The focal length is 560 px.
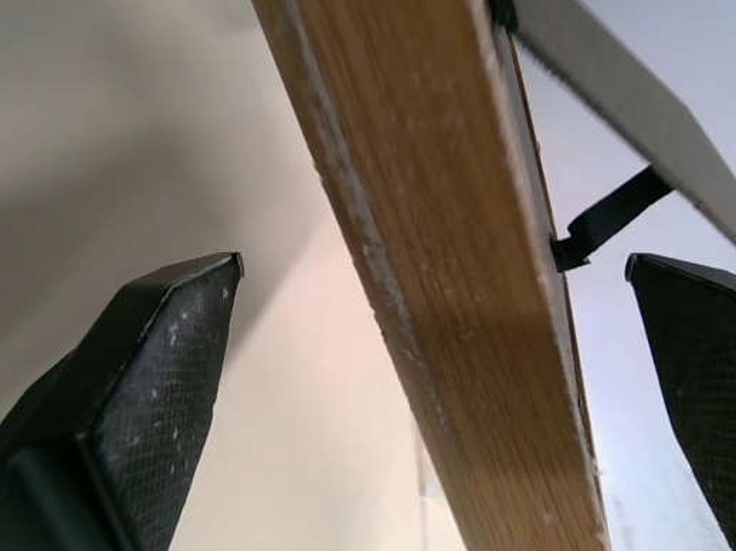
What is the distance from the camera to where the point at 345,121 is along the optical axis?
7.2 centimetres

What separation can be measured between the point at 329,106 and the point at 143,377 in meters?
0.040

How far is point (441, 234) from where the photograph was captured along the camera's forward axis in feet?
0.235

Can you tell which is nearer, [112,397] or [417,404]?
[112,397]

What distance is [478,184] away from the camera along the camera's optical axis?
0.224 ft

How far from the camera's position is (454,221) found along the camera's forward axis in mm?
71

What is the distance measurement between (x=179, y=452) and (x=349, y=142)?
0.155 ft

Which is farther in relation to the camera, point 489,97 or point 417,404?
point 417,404

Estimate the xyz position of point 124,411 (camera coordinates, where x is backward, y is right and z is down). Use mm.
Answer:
(-62, -27, 15)

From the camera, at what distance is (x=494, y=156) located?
0.218 feet

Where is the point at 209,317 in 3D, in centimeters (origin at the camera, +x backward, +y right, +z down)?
(-8.9, -2.5, 0.7)

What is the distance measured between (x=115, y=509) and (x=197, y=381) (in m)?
0.023

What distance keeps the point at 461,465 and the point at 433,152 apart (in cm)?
5.5

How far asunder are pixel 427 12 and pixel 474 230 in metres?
0.027

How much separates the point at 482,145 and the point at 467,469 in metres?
0.057

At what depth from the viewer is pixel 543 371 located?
78mm

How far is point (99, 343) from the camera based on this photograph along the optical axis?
0.215 feet

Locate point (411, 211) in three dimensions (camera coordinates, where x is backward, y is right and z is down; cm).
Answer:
(-7.2, 0.6, -0.8)

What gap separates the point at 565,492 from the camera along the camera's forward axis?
91 mm

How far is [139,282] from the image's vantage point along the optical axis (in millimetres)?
78
